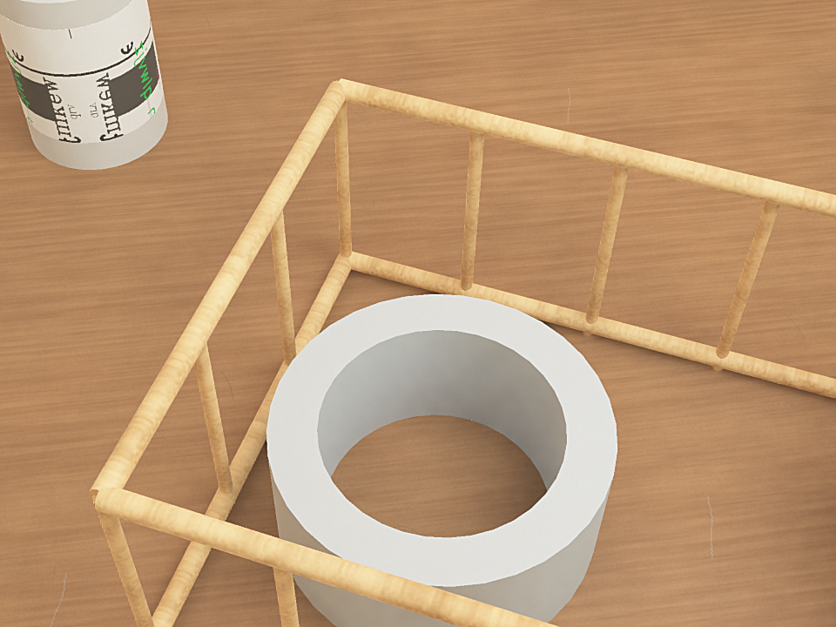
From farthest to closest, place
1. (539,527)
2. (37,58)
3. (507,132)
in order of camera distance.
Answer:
(37,58), (507,132), (539,527)

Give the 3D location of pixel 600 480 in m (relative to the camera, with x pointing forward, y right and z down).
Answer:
(0.363, 0.054, 0.049)

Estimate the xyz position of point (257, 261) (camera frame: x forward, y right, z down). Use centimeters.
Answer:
(48.0, -6.3, -2.0)

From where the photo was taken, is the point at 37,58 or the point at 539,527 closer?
the point at 539,527

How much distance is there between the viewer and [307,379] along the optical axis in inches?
15.14

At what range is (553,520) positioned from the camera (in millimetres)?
354

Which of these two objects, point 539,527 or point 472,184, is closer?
point 539,527

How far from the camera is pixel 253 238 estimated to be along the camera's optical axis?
0.363 m

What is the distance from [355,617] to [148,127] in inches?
9.43

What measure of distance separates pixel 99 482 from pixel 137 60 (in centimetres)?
22.9

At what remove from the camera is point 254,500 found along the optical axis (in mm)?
412

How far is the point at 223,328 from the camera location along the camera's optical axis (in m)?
0.458

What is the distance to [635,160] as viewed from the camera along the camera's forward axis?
388mm

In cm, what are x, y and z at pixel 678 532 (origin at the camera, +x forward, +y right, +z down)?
(40.7, 8.6, 7.2)

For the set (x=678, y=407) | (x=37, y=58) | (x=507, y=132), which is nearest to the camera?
(x=507, y=132)

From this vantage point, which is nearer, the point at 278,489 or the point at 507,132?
the point at 278,489

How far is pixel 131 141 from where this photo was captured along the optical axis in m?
0.508

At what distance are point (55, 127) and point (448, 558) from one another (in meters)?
0.259

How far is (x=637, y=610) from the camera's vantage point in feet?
1.275

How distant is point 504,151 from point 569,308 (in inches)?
3.52

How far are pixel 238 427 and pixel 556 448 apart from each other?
11.3 cm

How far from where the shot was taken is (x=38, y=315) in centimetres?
46.1
